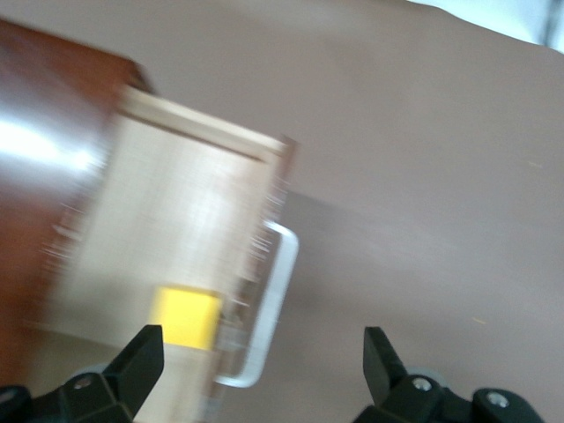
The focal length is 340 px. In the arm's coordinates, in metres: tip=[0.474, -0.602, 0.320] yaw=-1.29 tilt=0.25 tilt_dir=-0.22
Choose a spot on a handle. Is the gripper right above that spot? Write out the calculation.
Handle: pixel (283, 264)
Spot straight below the gripper: (250, 290)
Gap right in the picture ~ 0.047 m
Gap up in the picture ~ 0.034 m
Picture right, in the arm's axes = (cos(yaw), sin(yaw)) = (cos(-1.29), sin(-1.29)) = (0.277, -0.961)
Picture up, in the arm's axes = (-sin(yaw), cos(yaw)) = (0.961, 0.277)
Move = gap right * picture right + gap up * picture up = 0.047 * (0.277, -0.961) + 0.034 * (0.961, 0.277) = (0.046, -0.036) m
Goal = tip + move = (0.474, -0.602) + (0.046, -0.036) = (0.520, -0.638) m
Distance to move = sqrt(0.046**2 + (-0.036)**2) = 0.058 m
Lined up (within 0.02 m)? 0.058 >= 0.02, so no
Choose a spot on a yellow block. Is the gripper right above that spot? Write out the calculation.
Yellow block: pixel (187, 312)
Spot straight below the gripper: (250, 290)
Gap right in the picture ~ -0.064 m
Gap up in the picture ~ -0.008 m
Picture right, in the arm's axes = (cos(yaw), sin(yaw)) = (cos(-1.29), sin(-1.29)) = (0.277, -0.961)
Picture up, in the arm's axes = (-sin(yaw), cos(yaw)) = (0.961, 0.277)
Move = gap right * picture right + gap up * picture up = -0.064 * (0.277, -0.961) + (-0.008) * (0.961, 0.277) = (-0.025, 0.059) m
Goal = tip + move = (0.474, -0.602) + (-0.025, 0.059) = (0.449, -0.543) m
Distance to move = sqrt((-0.025)**2 + 0.059**2) = 0.064 m
Lined up (within 0.02 m)? 0.064 >= 0.02, so no
